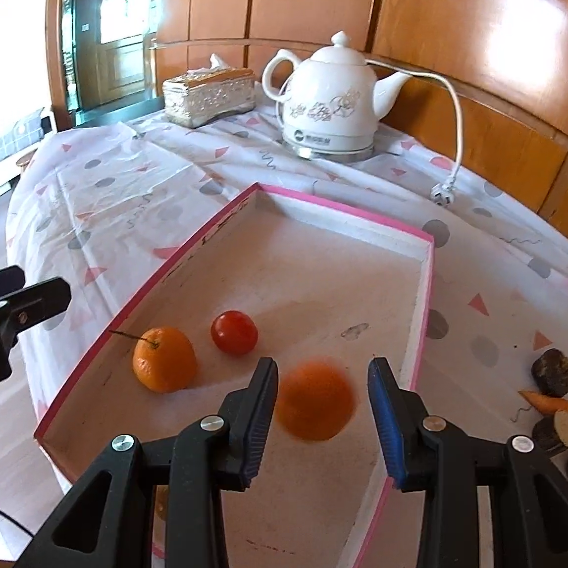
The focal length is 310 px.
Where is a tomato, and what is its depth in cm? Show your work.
Location: (233, 333)
Edge pixels: (223, 313), (245, 354)
Span in pixels = √((245 − 223)² + (354 − 313)²) = 47 px
Physical span ≈ 3.0 cm
Depth = focal length × physical span ÷ span in pixels = 310 × 3.0 ÷ 47 = 19.8 cm
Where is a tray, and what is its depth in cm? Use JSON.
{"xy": [330, 279], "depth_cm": 25.5}
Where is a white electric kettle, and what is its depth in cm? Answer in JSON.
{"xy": [333, 100], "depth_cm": 36.0}
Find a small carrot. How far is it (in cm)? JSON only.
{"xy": [547, 404], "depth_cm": 19.1}
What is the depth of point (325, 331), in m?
0.220
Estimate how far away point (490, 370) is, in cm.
21.9
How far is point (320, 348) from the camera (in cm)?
21.0
